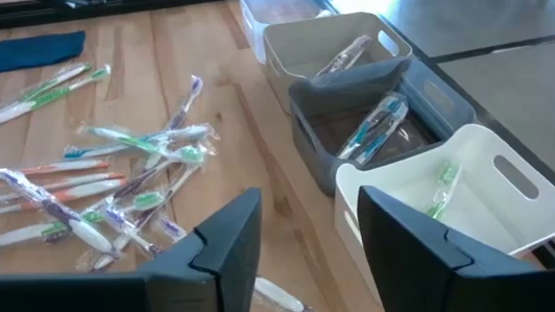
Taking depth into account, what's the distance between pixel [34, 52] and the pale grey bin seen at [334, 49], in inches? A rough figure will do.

21

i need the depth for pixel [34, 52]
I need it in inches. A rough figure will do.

24

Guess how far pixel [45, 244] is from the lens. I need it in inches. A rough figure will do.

15

